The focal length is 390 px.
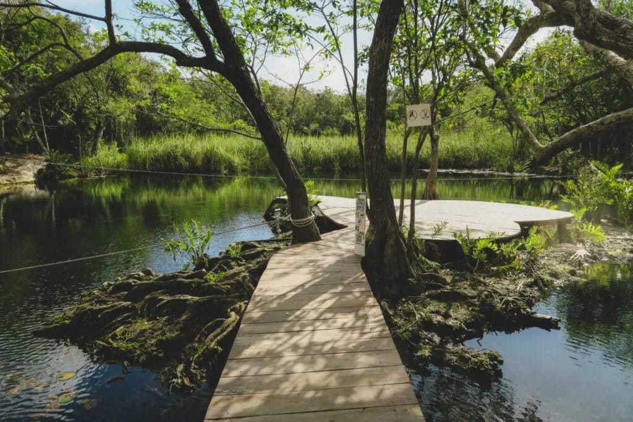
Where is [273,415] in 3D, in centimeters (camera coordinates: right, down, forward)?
(-24, 116, 221)

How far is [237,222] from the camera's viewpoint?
10.5 meters

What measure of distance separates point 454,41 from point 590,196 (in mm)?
7002

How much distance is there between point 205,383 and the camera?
11.9 feet

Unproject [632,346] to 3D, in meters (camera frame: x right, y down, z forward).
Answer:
(3.37, 1.45, 4.15)

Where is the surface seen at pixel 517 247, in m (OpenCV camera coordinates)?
(3.28, 0.59, 6.35)

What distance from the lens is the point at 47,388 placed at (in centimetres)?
365

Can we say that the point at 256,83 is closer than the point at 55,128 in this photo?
Yes

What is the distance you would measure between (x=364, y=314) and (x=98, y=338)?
3114 millimetres

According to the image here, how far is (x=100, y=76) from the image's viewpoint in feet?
77.9

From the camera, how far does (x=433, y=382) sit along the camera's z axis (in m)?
3.58

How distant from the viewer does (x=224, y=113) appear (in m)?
26.2

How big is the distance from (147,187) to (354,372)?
17827mm

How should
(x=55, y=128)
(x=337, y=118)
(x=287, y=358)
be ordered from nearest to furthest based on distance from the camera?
(x=287, y=358) < (x=55, y=128) < (x=337, y=118)

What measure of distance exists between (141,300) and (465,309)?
13.5 ft

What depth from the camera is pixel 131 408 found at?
3.40m

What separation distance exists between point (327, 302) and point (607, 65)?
5014mm

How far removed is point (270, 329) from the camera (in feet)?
10.8

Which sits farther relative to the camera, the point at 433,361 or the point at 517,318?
the point at 517,318

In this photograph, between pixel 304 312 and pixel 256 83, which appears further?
pixel 256 83

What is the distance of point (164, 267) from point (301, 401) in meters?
5.25

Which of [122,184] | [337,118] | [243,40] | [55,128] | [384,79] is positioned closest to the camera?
[384,79]

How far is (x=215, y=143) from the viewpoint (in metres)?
23.1
